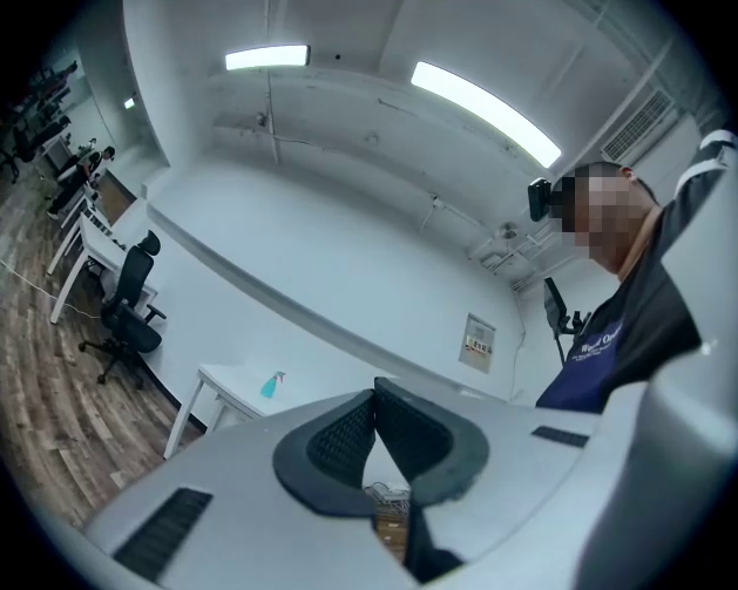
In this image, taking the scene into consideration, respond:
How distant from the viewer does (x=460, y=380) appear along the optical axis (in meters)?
1.473

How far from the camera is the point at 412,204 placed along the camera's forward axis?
1.954 meters

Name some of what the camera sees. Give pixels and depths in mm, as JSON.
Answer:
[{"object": "bottle", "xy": [271, 386], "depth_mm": 1024}]

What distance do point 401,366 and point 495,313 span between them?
1339mm

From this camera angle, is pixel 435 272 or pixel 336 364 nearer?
pixel 336 364

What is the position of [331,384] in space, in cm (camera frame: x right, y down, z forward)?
(-31.4, 74.8, 137.9)

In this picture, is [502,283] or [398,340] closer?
[398,340]

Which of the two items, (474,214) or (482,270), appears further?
(482,270)

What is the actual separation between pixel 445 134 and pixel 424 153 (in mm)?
304

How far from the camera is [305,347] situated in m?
1.443

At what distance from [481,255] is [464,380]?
1.555 m

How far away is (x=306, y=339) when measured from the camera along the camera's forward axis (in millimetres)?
1472

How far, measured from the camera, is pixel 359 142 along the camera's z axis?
66.73 inches

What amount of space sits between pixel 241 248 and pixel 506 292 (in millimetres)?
3184

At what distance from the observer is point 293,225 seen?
66.23 inches

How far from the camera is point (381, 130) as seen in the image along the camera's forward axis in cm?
150.5

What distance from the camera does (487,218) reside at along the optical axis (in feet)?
5.730

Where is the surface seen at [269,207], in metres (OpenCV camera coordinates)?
(-1.117, -0.981, 1.705)
